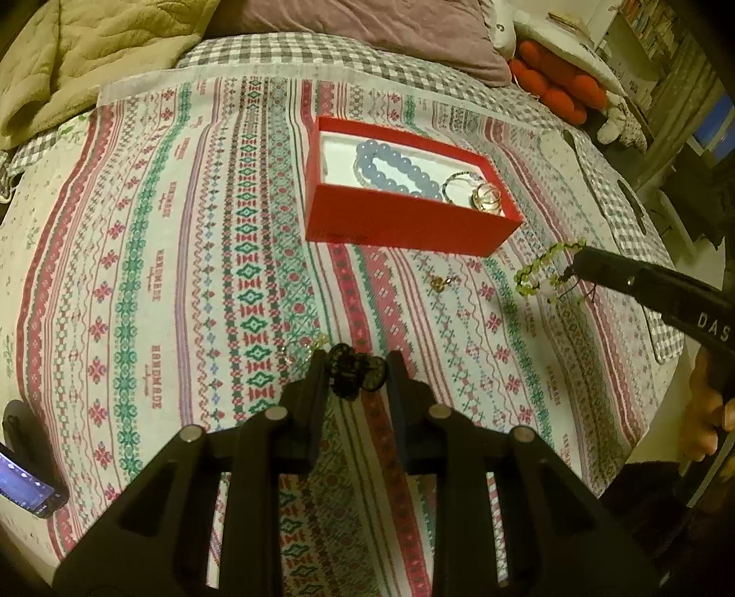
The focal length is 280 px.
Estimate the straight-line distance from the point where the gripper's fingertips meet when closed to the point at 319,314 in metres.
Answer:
0.061

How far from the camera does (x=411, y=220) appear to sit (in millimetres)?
200

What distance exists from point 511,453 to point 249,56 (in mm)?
482

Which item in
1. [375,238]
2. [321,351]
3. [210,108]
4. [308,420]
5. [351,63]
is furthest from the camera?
[351,63]

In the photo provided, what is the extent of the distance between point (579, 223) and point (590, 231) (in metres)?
0.031

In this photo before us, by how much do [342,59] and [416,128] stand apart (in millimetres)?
165

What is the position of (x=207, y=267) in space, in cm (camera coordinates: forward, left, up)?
(17.4, 10.1, 1.5)

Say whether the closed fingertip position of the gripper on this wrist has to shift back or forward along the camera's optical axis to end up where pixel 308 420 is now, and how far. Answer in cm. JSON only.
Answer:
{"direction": "back", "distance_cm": 5.3}

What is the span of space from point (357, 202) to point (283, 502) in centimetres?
18.8

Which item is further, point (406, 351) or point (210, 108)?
point (210, 108)

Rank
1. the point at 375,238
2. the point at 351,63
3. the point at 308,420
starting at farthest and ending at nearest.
the point at 351,63, the point at 375,238, the point at 308,420

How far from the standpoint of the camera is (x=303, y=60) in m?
0.305

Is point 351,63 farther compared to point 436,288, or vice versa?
point 351,63

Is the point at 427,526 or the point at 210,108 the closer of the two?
the point at 427,526

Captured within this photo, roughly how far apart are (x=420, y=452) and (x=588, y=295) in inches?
13.89

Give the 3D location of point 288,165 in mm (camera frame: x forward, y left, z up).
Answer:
(243, 63, 117)

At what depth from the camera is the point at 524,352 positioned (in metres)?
0.216

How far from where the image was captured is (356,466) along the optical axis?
14.4 cm

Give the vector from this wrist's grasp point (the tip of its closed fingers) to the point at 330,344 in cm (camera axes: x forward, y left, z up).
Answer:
(4.7, 1.6, 0.0)

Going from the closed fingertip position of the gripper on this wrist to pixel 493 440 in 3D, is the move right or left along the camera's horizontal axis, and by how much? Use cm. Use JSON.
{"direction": "right", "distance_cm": 4.2}

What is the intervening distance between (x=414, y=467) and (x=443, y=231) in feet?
0.607

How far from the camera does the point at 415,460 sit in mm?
67

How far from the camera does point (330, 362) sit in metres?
0.114

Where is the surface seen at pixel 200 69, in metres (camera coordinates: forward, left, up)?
(0.238, 0.200, 0.284)

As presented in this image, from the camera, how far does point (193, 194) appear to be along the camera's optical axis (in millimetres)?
197

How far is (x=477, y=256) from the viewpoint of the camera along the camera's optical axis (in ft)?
0.831

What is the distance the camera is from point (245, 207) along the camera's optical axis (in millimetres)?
201
